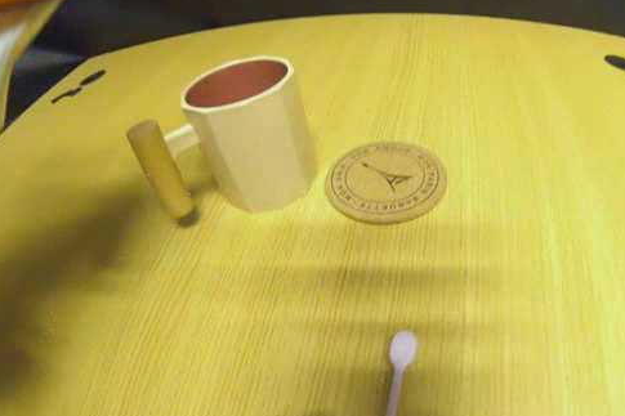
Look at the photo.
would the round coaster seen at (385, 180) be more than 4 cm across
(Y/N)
Y
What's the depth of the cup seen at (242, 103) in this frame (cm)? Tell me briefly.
The cup seen at (242, 103) appears at a camera distance of 22.0 cm.
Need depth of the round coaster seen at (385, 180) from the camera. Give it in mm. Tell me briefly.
The round coaster seen at (385, 180) has a depth from the camera of 305 mm.
